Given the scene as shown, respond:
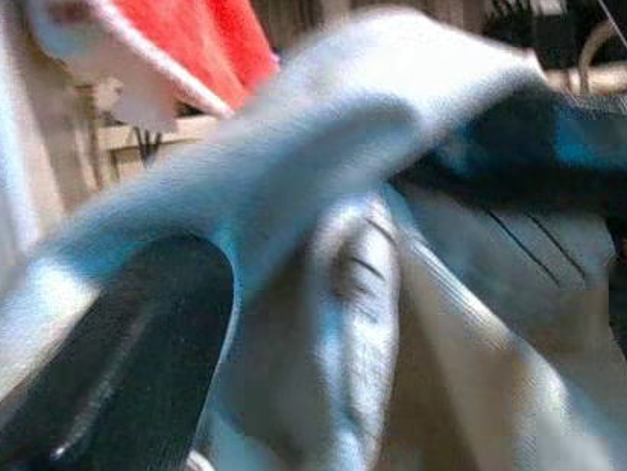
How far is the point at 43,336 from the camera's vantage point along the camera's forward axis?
0.283 feet

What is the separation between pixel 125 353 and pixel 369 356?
0.04m

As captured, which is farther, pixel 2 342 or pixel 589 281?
pixel 589 281

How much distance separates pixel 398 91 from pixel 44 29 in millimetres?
312

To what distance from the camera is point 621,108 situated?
0.389 feet

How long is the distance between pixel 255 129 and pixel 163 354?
0.04 m

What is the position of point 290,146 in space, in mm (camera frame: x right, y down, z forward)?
(-4, -14, 100)

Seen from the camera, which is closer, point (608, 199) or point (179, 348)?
point (179, 348)

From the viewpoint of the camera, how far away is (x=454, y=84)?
10.5cm

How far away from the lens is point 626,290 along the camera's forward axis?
93 millimetres

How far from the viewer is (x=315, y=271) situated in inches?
4.10

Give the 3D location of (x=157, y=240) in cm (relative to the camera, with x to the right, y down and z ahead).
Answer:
(-2.4, 0.1, 9.7)

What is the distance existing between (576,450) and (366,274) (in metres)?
0.05

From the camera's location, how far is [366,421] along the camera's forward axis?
94 millimetres

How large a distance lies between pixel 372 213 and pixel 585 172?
0.05 metres

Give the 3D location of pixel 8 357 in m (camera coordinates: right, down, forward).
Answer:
(-0.040, 0.016, 0.085)

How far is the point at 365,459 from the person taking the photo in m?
0.09

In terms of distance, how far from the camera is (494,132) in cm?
11.4

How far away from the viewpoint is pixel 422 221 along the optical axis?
118 mm

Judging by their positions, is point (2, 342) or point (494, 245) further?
point (494, 245)

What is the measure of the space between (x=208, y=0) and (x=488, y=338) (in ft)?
1.23
